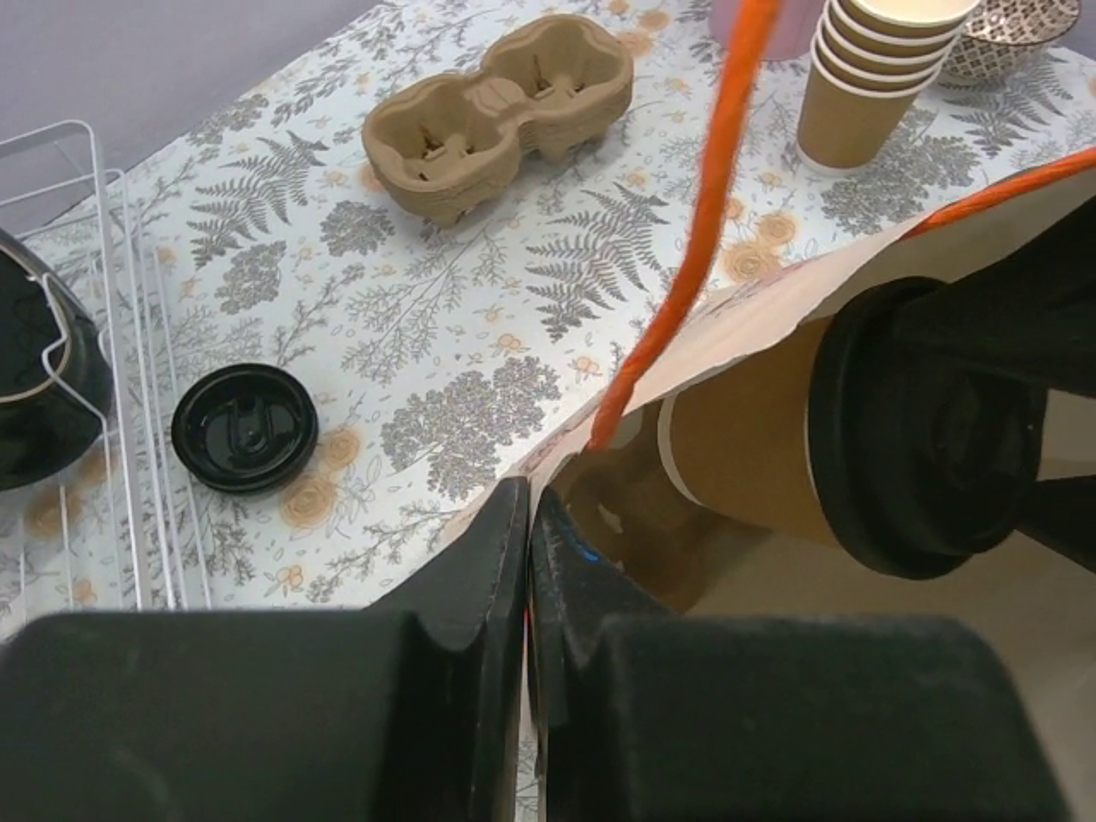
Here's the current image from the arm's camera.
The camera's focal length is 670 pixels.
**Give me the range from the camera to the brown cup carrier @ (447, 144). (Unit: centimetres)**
53.9 cm.

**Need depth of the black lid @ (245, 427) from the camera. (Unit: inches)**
18.0 in.

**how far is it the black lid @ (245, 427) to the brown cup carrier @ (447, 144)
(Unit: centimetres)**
27.2 cm.

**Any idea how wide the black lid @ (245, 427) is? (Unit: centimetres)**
9.2 cm.

